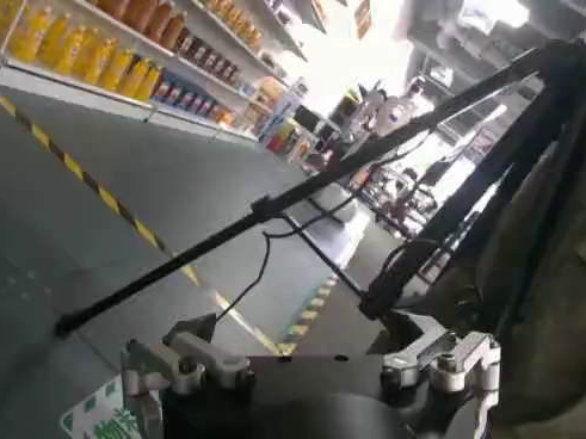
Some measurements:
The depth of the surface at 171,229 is 150 cm.
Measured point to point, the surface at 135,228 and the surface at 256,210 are 84 cm apart.
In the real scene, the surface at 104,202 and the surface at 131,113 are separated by 119 cm, point to point.
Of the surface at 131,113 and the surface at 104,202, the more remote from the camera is the surface at 131,113.
